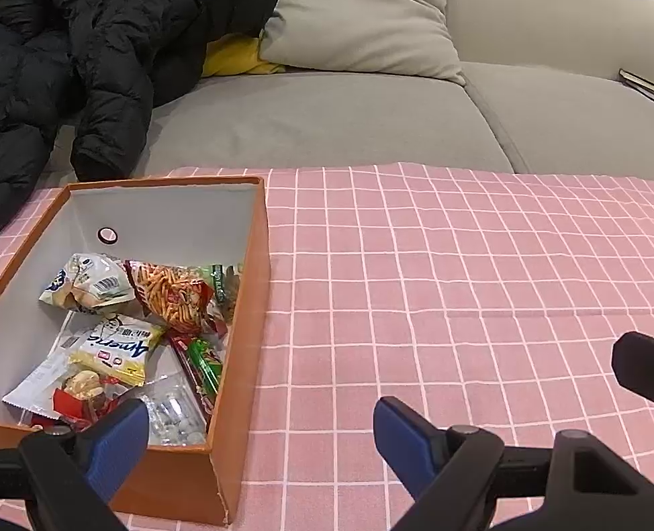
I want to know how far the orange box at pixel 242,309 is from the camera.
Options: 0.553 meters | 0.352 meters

0.352 meters

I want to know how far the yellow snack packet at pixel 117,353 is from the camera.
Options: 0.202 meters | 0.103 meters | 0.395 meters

0.395 meters

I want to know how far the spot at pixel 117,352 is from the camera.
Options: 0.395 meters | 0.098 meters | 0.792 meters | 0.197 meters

0.395 meters

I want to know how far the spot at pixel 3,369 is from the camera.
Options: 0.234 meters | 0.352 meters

0.352 meters

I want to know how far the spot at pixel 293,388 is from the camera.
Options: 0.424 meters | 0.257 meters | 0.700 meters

0.424 meters

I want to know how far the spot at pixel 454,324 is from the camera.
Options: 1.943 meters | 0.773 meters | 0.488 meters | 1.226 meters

0.488 meters

